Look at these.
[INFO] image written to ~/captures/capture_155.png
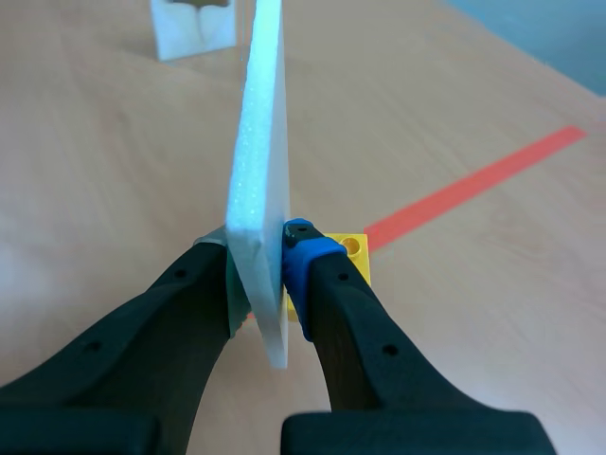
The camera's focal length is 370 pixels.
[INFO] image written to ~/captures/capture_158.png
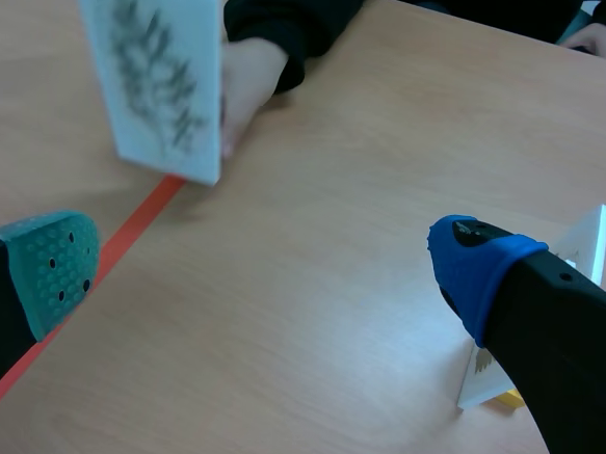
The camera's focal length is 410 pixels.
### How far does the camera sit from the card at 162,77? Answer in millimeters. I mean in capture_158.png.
273

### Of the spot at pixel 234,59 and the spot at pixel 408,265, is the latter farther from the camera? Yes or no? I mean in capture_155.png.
No.

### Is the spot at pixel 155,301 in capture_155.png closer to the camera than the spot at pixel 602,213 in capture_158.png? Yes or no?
Yes.

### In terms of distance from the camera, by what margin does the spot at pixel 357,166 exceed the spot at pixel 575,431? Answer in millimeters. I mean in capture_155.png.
122

